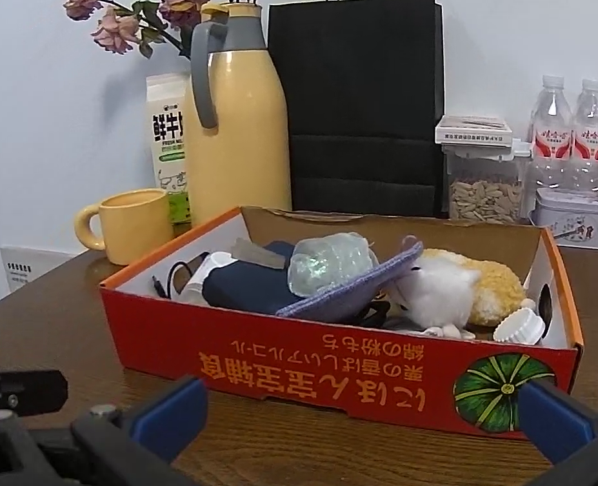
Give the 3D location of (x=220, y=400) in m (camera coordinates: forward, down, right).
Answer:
(0.320, 0.109, -0.057)

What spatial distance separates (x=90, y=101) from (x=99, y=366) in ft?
2.567

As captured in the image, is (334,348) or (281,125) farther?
(281,125)

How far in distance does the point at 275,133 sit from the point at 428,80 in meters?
0.211

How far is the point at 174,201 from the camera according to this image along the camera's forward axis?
734 mm

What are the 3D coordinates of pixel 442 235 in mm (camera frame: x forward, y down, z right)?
(458, -8, 140)

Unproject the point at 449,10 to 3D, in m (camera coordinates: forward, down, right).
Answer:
(0.654, -0.363, 0.221)

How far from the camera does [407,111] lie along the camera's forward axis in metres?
0.617

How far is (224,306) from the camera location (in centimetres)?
32.5

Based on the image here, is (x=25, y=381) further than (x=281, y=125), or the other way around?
(x=281, y=125)

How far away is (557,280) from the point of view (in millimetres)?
316

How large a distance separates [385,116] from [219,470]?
1.681ft

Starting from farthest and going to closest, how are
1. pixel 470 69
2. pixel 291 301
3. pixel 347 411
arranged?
pixel 470 69 → pixel 291 301 → pixel 347 411

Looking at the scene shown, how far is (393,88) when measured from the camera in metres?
0.617

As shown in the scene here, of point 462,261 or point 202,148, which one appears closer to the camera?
point 462,261

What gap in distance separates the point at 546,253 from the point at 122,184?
2.864 feet

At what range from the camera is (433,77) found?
1.918 ft

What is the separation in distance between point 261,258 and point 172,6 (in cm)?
43.2

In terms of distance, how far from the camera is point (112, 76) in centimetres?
92.5

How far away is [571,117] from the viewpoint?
2.020 ft

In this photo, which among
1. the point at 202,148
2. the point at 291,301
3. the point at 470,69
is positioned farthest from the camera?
the point at 470,69

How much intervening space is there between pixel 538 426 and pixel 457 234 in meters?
0.360

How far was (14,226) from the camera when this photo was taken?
1.209m
